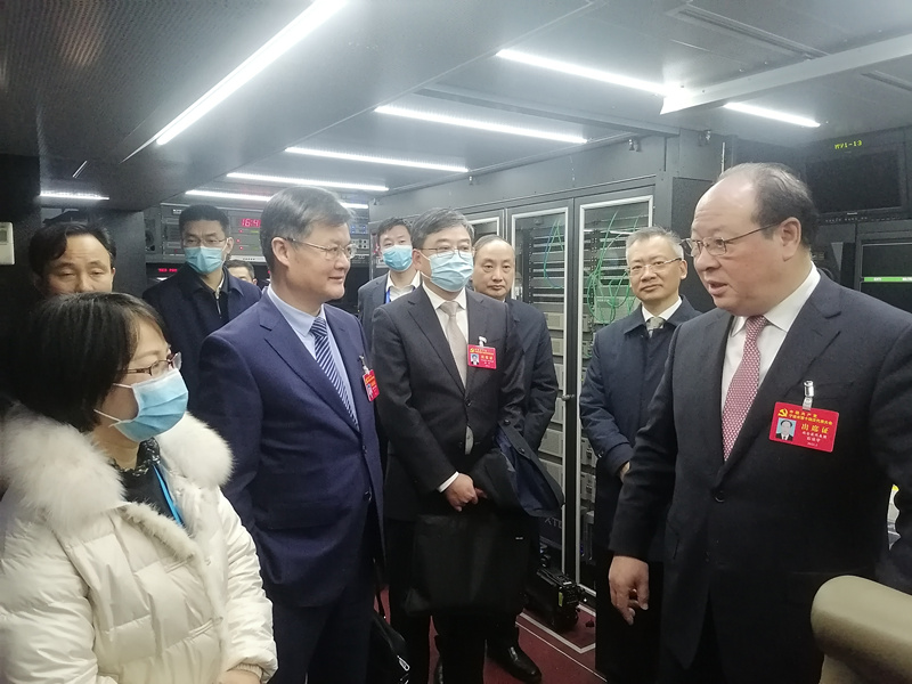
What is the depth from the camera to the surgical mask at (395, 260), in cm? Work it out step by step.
Opposite edges: (382, 258), (412, 258)
Actual size parallel to the image plane ≈ 12.0 cm
Size in pixels = 412 − 382 = 30 px
Focal length ≈ 710 px
Depth = focal length × actual size / size in pixels = 710 × 12.0 / 30 = 284.0 cm
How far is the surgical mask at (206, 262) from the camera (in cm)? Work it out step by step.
Opposite edges: (185, 260), (224, 260)
Actual size parallel to the image plane ≈ 13.7 cm
Size in pixels = 224 − 185 = 39 px
Depth = focal length × actual size / size in pixels = 710 × 13.7 / 39 = 249.4 cm
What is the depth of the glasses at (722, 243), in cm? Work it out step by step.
Opposite edges: (682, 241), (775, 225)
Actual size parallel to the image plane ≈ 16.1 cm
Size in pixels = √((775 − 682)² + (241 − 225)²) = 94 px
Depth = focal length × actual size / size in pixels = 710 × 16.1 / 94 = 121.6 cm
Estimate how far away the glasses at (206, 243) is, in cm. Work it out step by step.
Opposite edges: (182, 242), (225, 242)
Actual size parallel to the image plane ≈ 15.5 cm
Size in pixels = 225 − 182 = 43 px
Depth = focal length × actual size / size in pixels = 710 × 15.5 / 43 = 255.9 cm
